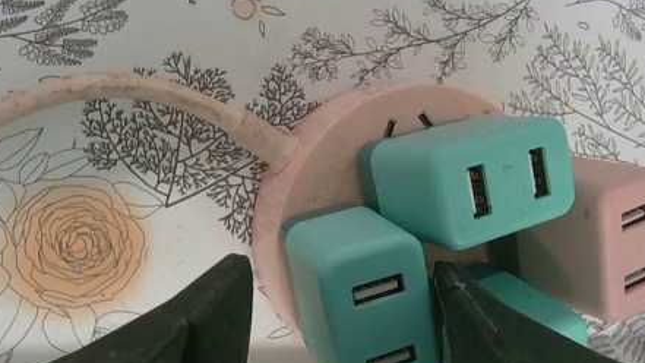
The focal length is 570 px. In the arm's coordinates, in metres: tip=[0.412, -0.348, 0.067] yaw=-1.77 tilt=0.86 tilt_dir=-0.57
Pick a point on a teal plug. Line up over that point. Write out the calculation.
Teal plug: pixel (468, 182)
Going straight down, the gripper lands at: (340, 269)
Error right in the image ~ 0.022 m
Error up in the image ~ 0.024 m
Image right, in the arm's axes = (cos(yaw), sin(yaw)) = (cos(-1.77), sin(-1.77)) = (-0.198, -0.980)
Image up, in the arm's axes = (-sin(yaw), cos(yaw)) = (0.980, -0.198)
Move = error right * image right + error up * image up = 0.022 * (-0.198, -0.980) + 0.024 * (0.980, -0.198) = (0.019, -0.026) m
Target = tip + move = (0.412, -0.348) + (0.019, -0.026) = (0.431, -0.374) m
Distance to move = sqrt(0.019**2 + (-0.026)**2) = 0.032 m
Lined up before the move (within 0.02 m)? 0.032 >= 0.02, so no
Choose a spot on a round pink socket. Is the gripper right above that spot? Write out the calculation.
Round pink socket: pixel (319, 180)
Going straight down, the gripper lands at: (340, 269)
Error right in the image ~ 0.001 m
Error up in the image ~ 0.022 m
Image right, in the arm's axes = (cos(yaw), sin(yaw)) = (cos(-1.77), sin(-1.77)) = (-0.198, -0.980)
Image up, in the arm's axes = (-sin(yaw), cos(yaw)) = (0.980, -0.198)
Move = error right * image right + error up * image up = 0.001 * (-0.198, -0.980) + 0.022 * (0.980, -0.198) = (0.021, -0.005) m
Target = tip + move = (0.412, -0.348) + (0.021, -0.005) = (0.433, -0.353) m
Distance to move = sqrt(0.021**2 + (-0.005)**2) = 0.022 m
Lined up (within 0.02 m)? 0.022 >= 0.02, so no
